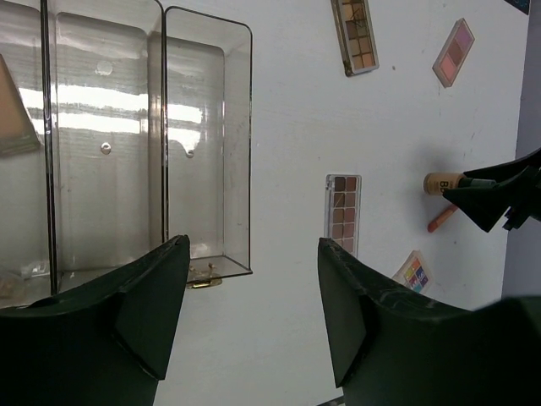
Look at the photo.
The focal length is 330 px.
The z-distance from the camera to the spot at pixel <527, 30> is 0.651 meters.
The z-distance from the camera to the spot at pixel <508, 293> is 0.732 meters.
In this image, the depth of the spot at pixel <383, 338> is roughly 0.066 meters.
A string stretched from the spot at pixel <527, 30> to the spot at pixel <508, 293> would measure 0.551 meters.
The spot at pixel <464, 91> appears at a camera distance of 0.565 meters.
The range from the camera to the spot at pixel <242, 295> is 0.383 meters.
